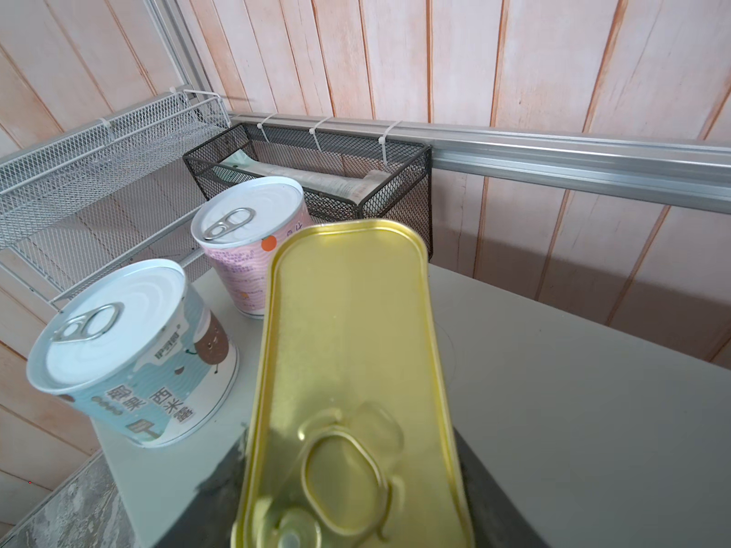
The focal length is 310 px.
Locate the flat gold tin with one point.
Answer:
(350, 341)

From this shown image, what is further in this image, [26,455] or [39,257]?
[26,455]

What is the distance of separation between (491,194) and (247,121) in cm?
35.7

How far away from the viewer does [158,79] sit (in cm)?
46.5

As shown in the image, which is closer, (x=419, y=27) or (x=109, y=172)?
(x=419, y=27)

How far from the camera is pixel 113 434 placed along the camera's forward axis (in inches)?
6.52

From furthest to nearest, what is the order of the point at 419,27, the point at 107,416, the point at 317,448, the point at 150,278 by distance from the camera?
the point at 419,27, the point at 150,278, the point at 107,416, the point at 317,448

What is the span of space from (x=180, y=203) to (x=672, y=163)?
0.642 m

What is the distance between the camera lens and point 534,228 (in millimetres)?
334

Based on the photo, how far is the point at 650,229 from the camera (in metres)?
0.274

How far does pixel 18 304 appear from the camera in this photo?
425mm

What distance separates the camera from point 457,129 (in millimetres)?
299

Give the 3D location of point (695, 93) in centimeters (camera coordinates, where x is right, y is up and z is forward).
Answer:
(21.5, 11.1, 21.6)

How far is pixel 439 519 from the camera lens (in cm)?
6.8

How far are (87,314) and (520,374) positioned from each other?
219mm

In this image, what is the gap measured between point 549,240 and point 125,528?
691 millimetres

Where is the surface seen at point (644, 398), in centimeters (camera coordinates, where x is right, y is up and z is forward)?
(11.9, -5.0, 14.2)

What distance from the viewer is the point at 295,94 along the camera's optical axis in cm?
41.8
